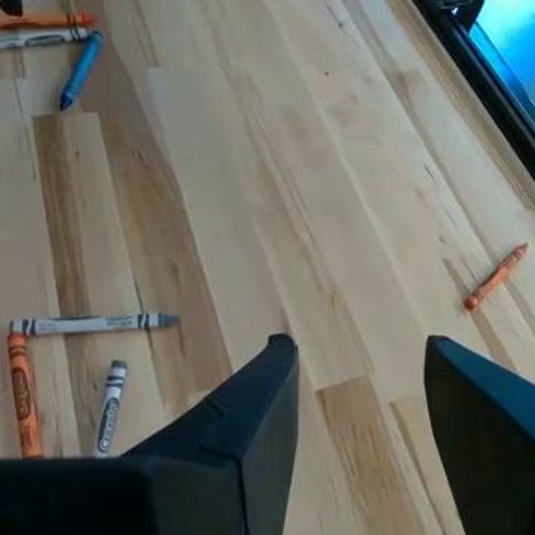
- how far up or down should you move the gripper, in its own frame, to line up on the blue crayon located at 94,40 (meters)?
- Move 0.094 meters up.
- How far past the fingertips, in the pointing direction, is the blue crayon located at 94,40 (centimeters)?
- About 34.3 centimeters along the axis.
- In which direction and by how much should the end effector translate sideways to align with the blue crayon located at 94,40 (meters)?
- Maybe 0.200 meters left.
